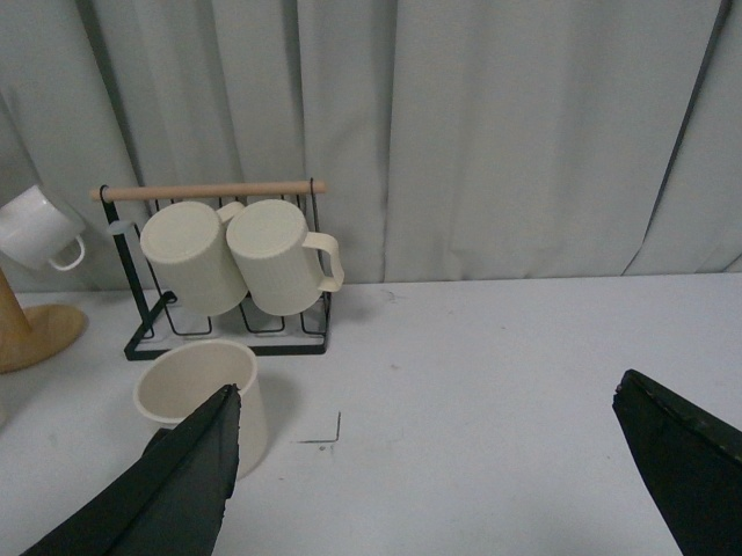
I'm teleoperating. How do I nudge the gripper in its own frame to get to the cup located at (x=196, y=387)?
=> Left: 166 millimeters, down: 219 millimeters, forward: 235 millimeters
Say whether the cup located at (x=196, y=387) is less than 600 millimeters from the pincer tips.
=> Yes
